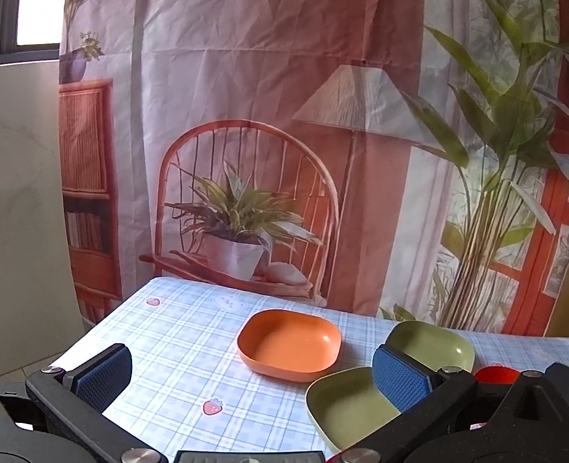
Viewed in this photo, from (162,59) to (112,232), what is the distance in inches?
18.13

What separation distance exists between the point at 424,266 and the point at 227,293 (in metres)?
0.404

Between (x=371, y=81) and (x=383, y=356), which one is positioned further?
(x=371, y=81)

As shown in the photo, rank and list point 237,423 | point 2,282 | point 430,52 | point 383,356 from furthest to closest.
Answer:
point 2,282 > point 430,52 > point 237,423 > point 383,356

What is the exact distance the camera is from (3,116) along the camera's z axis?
813 mm

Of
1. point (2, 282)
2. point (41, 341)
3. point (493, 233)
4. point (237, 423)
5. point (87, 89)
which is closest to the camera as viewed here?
point (237, 423)

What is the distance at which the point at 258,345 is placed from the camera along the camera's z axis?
0.563m

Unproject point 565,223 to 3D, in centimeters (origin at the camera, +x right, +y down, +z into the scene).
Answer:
(57.6, -2.8, 60.5)

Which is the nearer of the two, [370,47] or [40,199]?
[370,47]

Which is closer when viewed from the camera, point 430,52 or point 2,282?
point 430,52

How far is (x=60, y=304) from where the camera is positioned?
3.612ft

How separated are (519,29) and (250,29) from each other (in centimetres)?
52.9

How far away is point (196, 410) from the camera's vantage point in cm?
42.2

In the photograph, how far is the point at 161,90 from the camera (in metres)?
0.753

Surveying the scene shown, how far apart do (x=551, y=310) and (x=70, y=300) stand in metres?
1.397

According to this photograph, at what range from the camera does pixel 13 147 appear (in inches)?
34.20

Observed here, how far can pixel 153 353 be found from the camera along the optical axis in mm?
516

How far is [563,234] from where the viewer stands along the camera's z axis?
61.1 centimetres

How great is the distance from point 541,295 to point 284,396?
23.13 inches

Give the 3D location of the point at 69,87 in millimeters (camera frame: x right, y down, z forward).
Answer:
(-544, -384, 804)

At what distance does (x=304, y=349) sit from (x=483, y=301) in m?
0.419

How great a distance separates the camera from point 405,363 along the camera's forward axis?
0.393 feet

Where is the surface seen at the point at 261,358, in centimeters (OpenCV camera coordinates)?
(-3.3, 18.8, 53.6)
